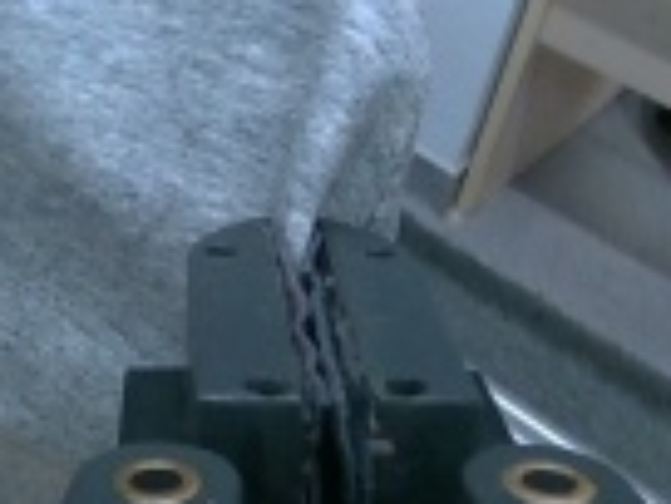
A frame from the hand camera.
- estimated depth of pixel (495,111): 1.61 metres.
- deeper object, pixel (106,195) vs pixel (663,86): Pixel (663,86).
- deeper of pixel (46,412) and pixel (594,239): Pixel (594,239).
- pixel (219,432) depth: 0.08 metres.
